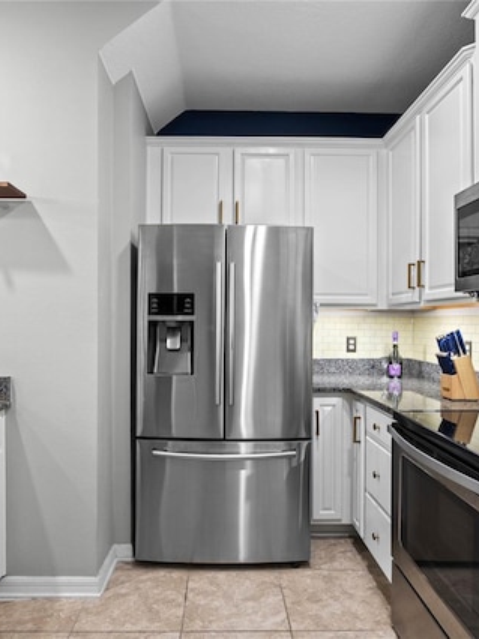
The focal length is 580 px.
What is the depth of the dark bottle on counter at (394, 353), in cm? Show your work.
Edge pixels: (394, 330), (394, 379)
Physical span ≈ 30.6 cm
Apparent span = 379 - 330 = 49 px
Distance = focal length × physical span / apparent span = 580 × 30.6 / 49 = 362.2 cm
